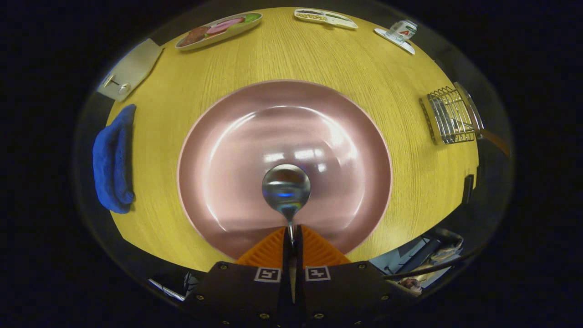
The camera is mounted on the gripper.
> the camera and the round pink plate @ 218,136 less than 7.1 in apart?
yes
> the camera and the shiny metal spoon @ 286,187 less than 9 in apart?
yes
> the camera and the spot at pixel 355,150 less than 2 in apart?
no
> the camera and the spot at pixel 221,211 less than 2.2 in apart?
no
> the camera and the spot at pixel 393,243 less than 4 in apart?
no
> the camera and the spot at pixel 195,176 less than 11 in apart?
yes
